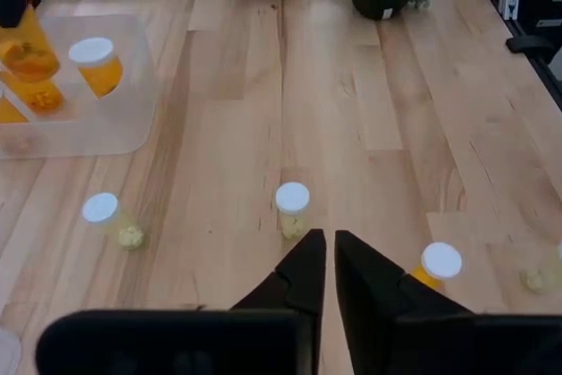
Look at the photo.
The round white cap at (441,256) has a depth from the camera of twenty-four centimetres.
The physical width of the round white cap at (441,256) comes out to three centimetres.
